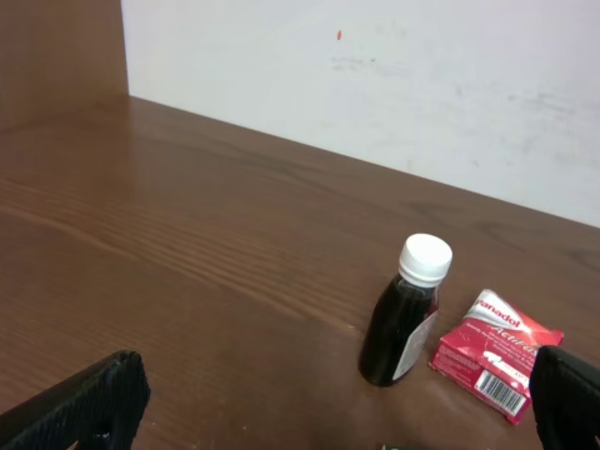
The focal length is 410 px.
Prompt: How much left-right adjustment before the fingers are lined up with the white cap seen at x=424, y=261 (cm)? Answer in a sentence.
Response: The TCP must translate sideways to align with the white cap seen at x=424, y=261, by 5.7 centimetres right.

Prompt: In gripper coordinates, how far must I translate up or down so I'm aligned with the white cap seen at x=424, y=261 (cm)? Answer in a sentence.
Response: The up/down offset of the white cap seen at x=424, y=261 from the tool axis, in the gripper's frame, is 5.2 centimetres down.

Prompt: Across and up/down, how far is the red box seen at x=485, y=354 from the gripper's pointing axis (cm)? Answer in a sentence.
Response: Aligning the claw with the red box seen at x=485, y=354 in the tool frame takes 11.2 centimetres right and 13.5 centimetres down.

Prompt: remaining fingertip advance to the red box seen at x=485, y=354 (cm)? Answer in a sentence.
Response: The remaining forward travel before the fingers are even with the red box seen at x=485, y=354 is 14.6 centimetres.

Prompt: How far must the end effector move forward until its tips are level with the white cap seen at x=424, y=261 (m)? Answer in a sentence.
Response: In the gripper's forward direction, the gap from the tips to the white cap seen at x=424, y=261 measures 0.135 metres.

